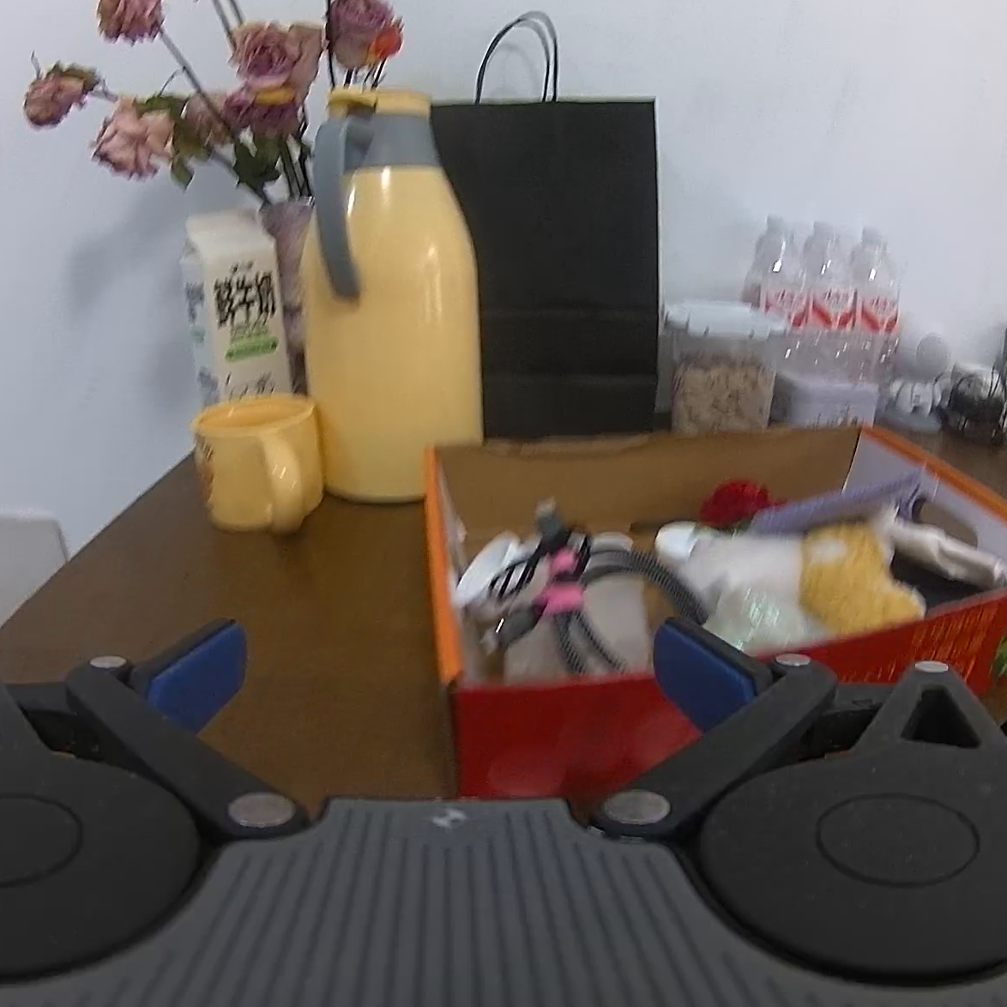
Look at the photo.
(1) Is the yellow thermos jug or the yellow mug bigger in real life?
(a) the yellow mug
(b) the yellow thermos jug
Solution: b
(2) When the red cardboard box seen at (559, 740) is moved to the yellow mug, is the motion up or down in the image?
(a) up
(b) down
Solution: a
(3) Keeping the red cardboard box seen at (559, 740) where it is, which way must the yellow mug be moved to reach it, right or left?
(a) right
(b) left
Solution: a
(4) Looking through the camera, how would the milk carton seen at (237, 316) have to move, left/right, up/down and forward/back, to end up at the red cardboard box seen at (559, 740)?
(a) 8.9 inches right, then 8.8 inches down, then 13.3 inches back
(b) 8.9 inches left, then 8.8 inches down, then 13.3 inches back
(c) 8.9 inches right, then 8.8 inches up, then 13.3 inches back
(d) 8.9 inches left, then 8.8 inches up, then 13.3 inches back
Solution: a
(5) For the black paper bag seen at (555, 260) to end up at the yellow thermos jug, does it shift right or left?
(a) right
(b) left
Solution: b
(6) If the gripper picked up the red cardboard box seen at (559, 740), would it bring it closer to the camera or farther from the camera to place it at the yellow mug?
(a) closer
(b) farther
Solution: b
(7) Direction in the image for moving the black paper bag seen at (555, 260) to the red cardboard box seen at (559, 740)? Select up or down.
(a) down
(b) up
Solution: a
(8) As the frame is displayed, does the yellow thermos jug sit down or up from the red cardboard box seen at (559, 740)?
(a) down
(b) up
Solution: b
